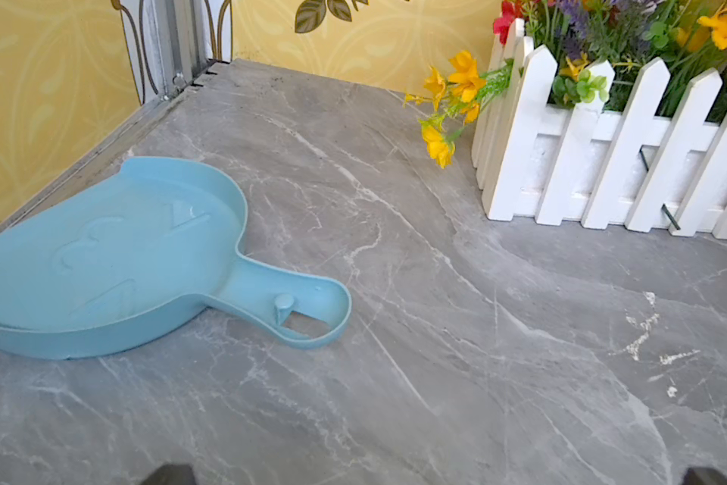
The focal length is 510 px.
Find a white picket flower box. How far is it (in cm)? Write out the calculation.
Location: (557, 162)
Opposite edges: (622, 223), (659, 59)
Size in pixels = sqrt((659 - 622)^2 + (223 - 59)^2) = 168 px
Actual size ≈ 11.9 cm
Distance from the camera = focal length * actual size / size in pixels = 510 * 11.9 / 168 = 36.1 cm
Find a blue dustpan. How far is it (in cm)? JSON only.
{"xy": [83, 283], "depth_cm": 26.4}
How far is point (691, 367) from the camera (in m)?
0.285
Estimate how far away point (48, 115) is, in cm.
37.6
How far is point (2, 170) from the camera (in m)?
0.343
